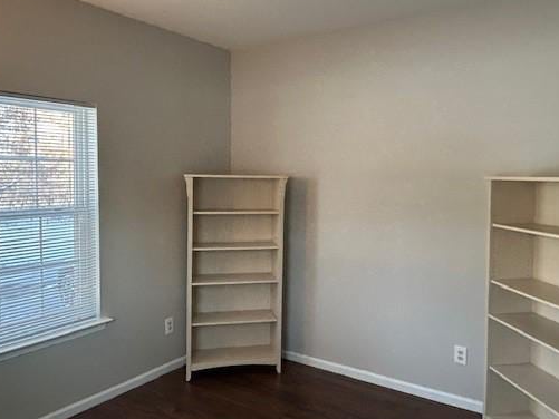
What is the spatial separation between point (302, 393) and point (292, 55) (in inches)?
101

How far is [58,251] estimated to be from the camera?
2808 mm

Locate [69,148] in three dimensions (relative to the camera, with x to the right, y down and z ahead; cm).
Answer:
(-130, -38, 283)

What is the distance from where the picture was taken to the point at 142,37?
3175 mm

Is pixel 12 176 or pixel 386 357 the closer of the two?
pixel 12 176

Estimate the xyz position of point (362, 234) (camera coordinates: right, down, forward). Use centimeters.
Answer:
(61, 18, 337)

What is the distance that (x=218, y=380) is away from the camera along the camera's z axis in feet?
11.3

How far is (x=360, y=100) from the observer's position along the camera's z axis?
10.8 feet

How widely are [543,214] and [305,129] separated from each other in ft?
5.82

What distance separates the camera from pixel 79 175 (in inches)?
114

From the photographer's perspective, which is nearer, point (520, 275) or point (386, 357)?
point (520, 275)

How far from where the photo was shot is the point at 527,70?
8.66 feet

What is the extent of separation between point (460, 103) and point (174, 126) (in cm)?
204

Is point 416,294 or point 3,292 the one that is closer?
point 3,292

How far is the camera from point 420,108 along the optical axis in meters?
3.05

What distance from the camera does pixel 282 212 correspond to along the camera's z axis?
349cm

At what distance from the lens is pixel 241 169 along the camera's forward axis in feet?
12.9

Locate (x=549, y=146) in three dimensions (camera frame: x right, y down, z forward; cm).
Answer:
(156, -36, 258)

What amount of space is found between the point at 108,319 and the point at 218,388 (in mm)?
921

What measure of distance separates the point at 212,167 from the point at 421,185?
1.71 m

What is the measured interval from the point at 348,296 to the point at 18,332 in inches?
85.6
